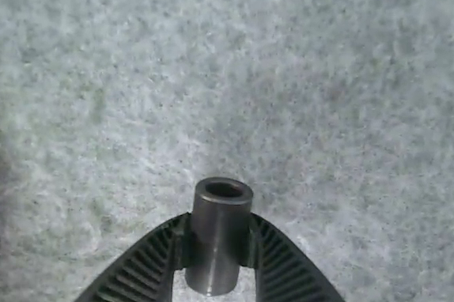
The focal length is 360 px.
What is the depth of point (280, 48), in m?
0.137
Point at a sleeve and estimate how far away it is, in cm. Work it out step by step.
Location: (217, 251)
Edge pixels: (211, 295), (224, 177)
Span in pixels = sqrt((224 - 211)^2 + (295 - 177)^2) = 119 px
True span ≈ 4.0 cm
Distance = focal length * true span / span in pixels = 360 * 4.0 / 119 = 12.1 cm
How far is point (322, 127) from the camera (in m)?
0.139
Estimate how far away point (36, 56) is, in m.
0.141
